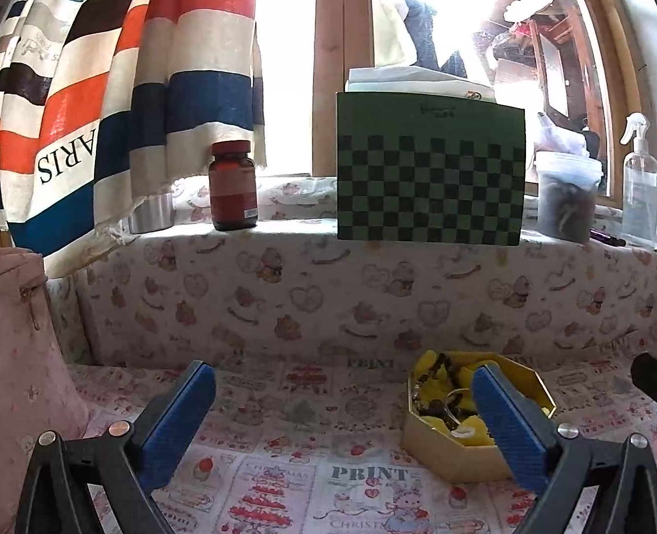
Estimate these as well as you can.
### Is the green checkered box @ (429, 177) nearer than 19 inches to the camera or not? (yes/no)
Yes

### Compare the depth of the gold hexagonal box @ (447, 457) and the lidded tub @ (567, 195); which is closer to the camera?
the gold hexagonal box

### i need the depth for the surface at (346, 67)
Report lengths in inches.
Roughly 15.4 inches from the viewpoint.

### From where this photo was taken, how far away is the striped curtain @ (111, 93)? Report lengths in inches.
I'd estimate 8.5 inches.

